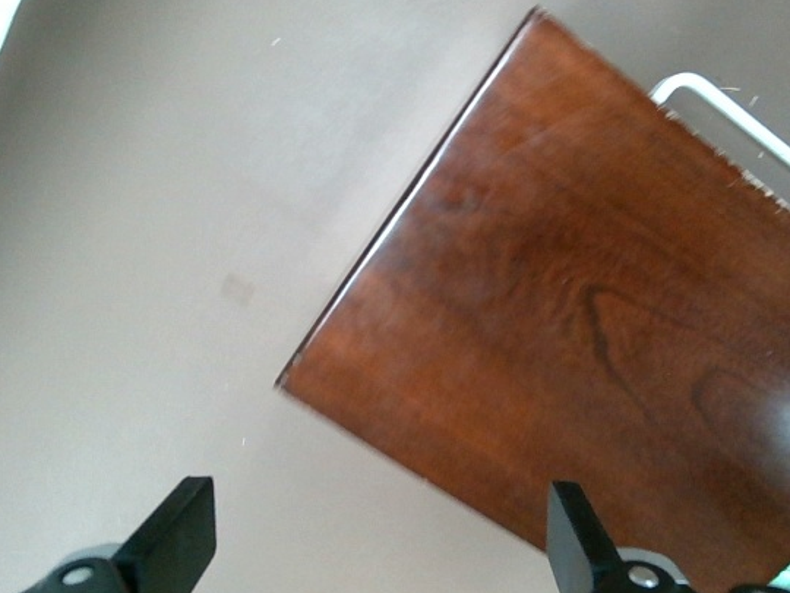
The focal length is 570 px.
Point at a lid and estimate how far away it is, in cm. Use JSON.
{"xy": [621, 346], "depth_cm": 32.7}
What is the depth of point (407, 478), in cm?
60.1
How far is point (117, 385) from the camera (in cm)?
58.1
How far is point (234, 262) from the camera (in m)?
0.541
